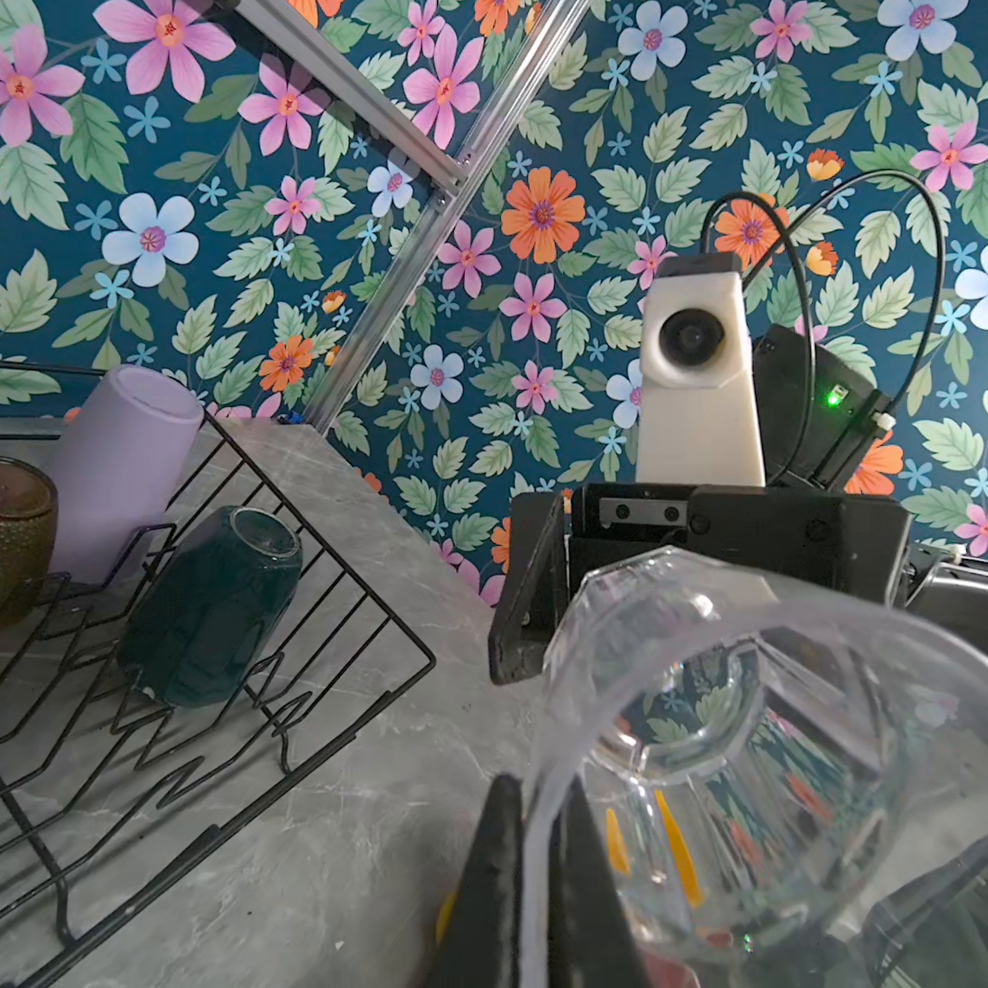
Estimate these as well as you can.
Starting from the centre of the picture, which direction leads away from the lilac tumbler, left or right? -> Right.
Would a line sliding down from the top of the photo reach the dark teal mug before the lilac tumbler? -> No.
